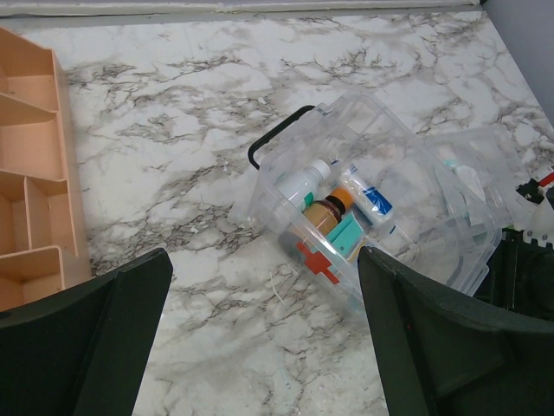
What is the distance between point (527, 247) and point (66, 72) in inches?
22.14

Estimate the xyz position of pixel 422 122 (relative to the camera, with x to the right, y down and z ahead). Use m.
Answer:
(0.222, -0.140, 0.524)

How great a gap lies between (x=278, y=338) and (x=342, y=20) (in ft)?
1.65

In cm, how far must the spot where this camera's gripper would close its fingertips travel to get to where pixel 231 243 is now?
25.0

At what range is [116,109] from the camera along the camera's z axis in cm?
41.3

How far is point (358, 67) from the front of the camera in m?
0.53

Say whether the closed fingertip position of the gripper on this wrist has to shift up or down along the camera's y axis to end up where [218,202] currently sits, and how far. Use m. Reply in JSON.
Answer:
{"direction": "up", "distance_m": 0.031}

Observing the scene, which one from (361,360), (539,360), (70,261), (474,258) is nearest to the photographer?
(539,360)

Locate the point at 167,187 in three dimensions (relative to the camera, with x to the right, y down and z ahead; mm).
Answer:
(-132, -29, 397)

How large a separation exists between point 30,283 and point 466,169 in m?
0.55

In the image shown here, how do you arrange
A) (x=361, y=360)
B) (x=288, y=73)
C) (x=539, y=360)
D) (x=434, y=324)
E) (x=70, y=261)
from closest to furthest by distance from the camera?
(x=539, y=360)
(x=434, y=324)
(x=70, y=261)
(x=361, y=360)
(x=288, y=73)

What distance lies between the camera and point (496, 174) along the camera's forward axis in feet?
1.72

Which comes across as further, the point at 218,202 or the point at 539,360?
the point at 218,202

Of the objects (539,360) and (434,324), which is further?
(434,324)

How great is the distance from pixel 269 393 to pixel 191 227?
197mm

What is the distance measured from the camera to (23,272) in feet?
0.99

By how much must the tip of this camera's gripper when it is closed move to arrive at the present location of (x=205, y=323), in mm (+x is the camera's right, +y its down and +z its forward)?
(-72, 99, 210)

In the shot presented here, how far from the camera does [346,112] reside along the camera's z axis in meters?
0.37

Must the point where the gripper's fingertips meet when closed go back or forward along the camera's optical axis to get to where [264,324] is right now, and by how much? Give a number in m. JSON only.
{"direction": "forward", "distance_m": 0.224}

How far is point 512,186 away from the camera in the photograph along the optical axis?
0.52 m

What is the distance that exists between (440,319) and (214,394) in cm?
32.4

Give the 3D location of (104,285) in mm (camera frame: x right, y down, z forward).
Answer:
(-51, 21, 97)

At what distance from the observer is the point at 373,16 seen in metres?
0.58

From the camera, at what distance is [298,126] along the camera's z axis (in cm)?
32.8

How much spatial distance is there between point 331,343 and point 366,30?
494 mm

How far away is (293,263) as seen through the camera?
0.40 m
